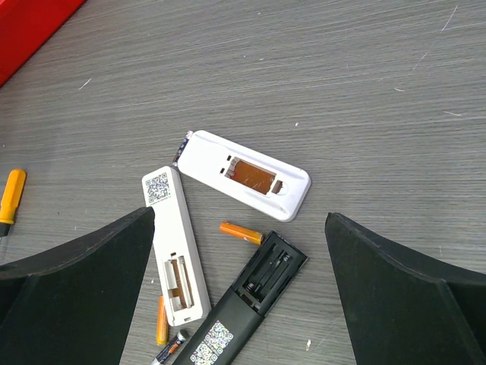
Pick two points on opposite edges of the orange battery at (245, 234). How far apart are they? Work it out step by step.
Physical size: about 4.2 cm
Edge pixels: (220, 225), (262, 240)
Size in pixels = sqrt((262 - 220)^2 + (240 - 225)^2) = 45 px
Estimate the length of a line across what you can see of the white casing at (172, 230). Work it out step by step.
Physical size: about 14.7 cm
Edge pixels: (159, 169), (191, 321)
Size in pixels = sqrt((191 - 159)^2 + (321 - 169)^2) = 155 px
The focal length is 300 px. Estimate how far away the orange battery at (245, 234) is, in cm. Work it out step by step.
Distance = focal length * physical size / size in pixels = 300 * 4.2 / 45 = 28.0 cm
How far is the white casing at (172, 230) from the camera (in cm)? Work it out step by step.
Distance = focal length * physical size / size in pixels = 300 * 14.7 / 155 = 28.5 cm
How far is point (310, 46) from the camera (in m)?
0.308
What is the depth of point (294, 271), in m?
0.246
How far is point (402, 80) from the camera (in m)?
0.267
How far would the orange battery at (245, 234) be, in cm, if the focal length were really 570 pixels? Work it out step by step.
Distance = focal length * physical size / size in pixels = 570 * 4.2 / 45 = 53.2 cm
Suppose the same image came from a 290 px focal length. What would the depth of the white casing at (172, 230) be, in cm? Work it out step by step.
Distance = focal length * physical size / size in pixels = 290 * 14.7 / 155 = 27.5 cm
